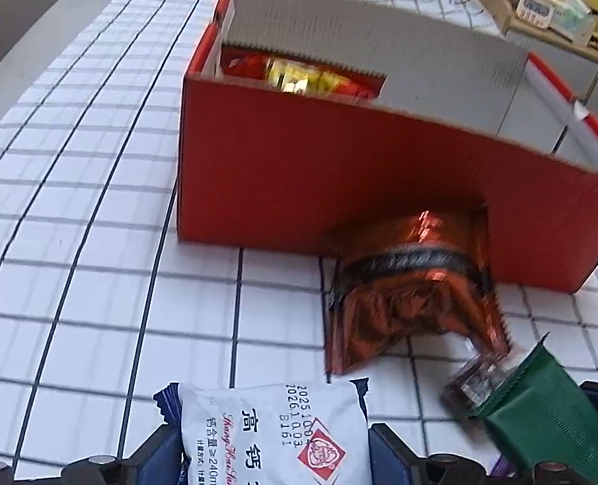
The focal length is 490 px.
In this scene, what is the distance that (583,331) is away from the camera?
29.5 centimetres

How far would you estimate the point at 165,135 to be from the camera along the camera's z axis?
1.197 ft

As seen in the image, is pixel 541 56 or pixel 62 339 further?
pixel 541 56

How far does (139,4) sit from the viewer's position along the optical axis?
60.5 cm

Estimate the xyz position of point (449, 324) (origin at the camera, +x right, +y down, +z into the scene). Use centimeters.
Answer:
(6.9, 3.6, 21.6)

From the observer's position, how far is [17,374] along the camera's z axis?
201mm

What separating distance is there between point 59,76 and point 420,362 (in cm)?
41.0

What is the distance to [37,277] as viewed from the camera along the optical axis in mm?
246

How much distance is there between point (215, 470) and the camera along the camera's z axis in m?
0.132

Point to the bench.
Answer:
(14, 300)

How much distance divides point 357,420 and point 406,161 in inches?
5.42

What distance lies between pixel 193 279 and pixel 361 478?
15.9 centimetres

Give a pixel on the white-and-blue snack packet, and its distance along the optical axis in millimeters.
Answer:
[274, 467], 135 millimeters

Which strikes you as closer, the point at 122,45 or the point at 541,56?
the point at 122,45

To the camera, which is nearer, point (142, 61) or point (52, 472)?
point (52, 472)

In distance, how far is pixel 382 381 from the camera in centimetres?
23.9

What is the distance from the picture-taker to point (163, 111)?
0.392 m

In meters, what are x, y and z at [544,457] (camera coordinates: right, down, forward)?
(0.082, 0.067, 0.137)

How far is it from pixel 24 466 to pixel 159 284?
0.392 ft
